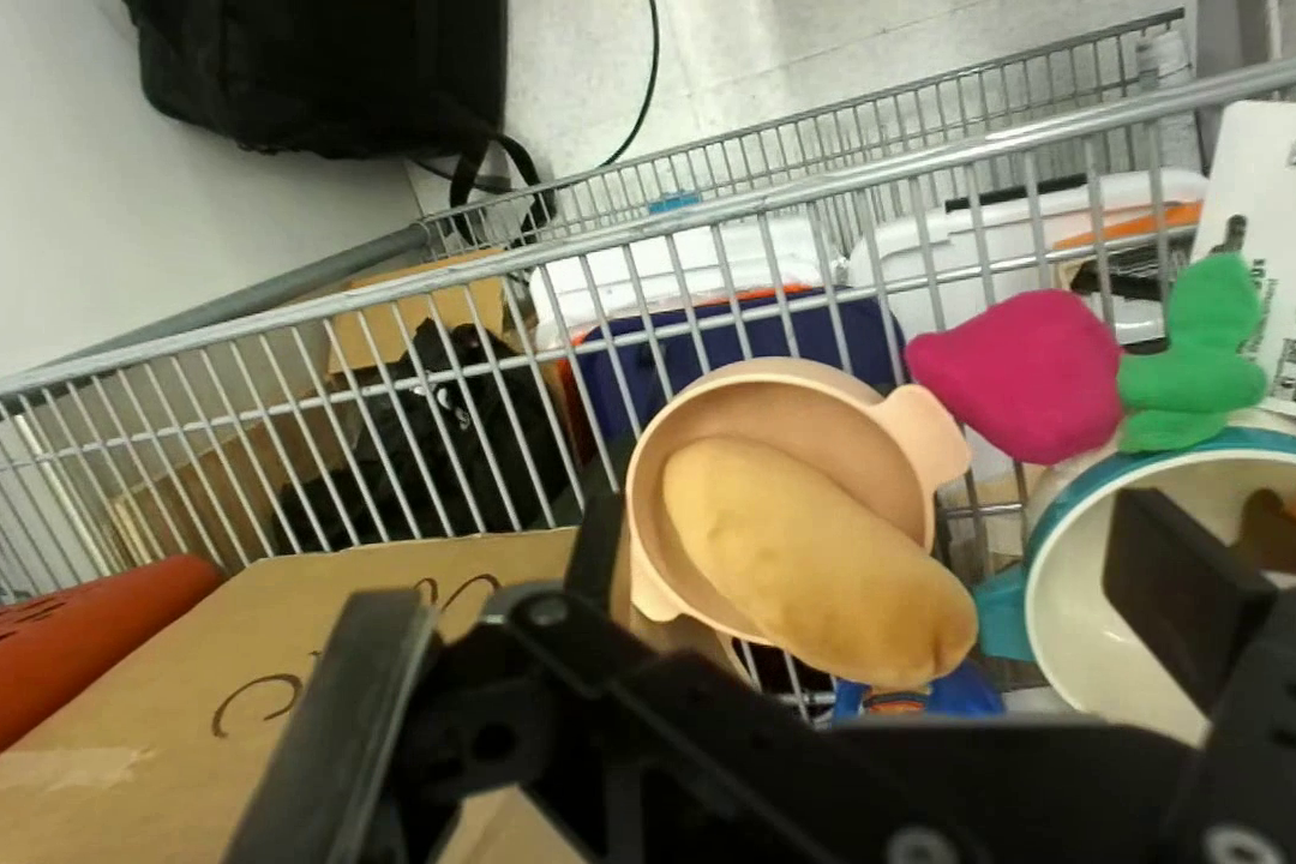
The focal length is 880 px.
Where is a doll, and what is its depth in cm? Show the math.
Pixel: (814, 559)
Opposite edges: (665, 474), (947, 676)
Size in pixels = sqrt((947 - 665)^2 + (676 - 474)^2) = 347 px
Real size ≈ 13.2 cm
Depth = focal length * real size / size in pixels = 880 * 13.2 / 347 = 33.5 cm
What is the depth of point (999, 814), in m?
0.083
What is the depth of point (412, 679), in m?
0.100
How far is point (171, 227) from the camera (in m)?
0.787
